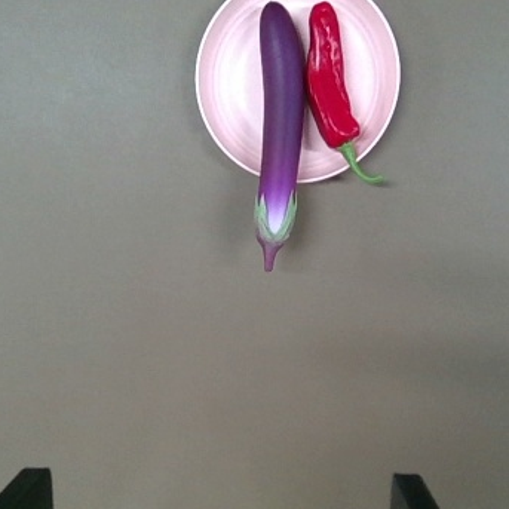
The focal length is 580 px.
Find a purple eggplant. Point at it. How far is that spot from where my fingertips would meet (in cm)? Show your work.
Where the fingertips would meet: pixel (222, 507), depth ≈ 16.4 cm
Purple eggplant: pixel (281, 49), depth ≈ 53.0 cm
Ahead = object depth − fingertip depth = 53.0 − 16.4 = 36.6 cm
Right of the fingertips ≈ 3.1 cm
Down from the fingertips ≈ -28.4 cm
Distance = √(ahead² + right² + down²) = √(36.6² + 3.1² + (-28.4)²) = 46.4 cm
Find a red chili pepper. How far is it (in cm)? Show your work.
Location: (328, 94)
Edges: (310, 14), (356, 174)
Size in the image = √((356 − 310)² + (174 − 14)²) = 166 px
True size ≈ 15.7 cm
Distance = focal length × true size / size in the image = 580 × 15.7 / 166 = 54.9 cm
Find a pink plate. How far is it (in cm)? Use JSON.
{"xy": [229, 86], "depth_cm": 57.9}
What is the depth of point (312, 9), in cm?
54.4
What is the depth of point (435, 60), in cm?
57.3
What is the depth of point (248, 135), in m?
0.588
